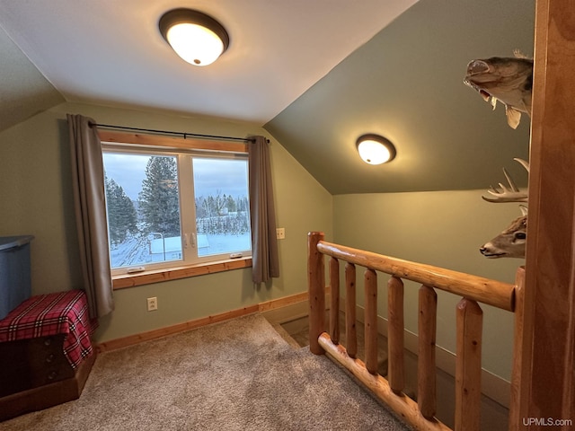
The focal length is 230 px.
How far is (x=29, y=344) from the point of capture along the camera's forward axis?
1.43 metres

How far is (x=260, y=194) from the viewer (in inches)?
102

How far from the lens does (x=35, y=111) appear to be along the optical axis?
180cm

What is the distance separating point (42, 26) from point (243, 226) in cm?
209

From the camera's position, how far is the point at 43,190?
1.85 meters

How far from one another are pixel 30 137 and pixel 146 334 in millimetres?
1896

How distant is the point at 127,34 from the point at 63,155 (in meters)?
1.29

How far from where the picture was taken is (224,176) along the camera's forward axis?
8.70 feet

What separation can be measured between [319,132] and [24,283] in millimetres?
2627

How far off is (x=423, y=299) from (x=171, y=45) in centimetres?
181

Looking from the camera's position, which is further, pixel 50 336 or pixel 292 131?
pixel 292 131

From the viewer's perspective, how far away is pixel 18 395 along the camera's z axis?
1.41 m

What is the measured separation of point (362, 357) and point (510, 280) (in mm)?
1541

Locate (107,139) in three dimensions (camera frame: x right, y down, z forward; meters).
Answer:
(-1.55, -0.65, 2.01)

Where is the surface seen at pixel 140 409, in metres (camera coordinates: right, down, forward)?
(-0.91, 1.21, 1.45)

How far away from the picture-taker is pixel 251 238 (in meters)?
2.66

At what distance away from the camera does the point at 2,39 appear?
118cm

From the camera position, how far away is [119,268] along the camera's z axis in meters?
2.20

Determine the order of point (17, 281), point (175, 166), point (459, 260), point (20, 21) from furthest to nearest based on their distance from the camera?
point (175, 166) → point (459, 260) → point (17, 281) → point (20, 21)

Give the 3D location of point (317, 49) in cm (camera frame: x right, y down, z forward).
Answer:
(17, -96, 135)

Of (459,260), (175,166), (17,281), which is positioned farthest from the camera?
(175,166)

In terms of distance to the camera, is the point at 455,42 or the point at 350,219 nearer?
the point at 455,42
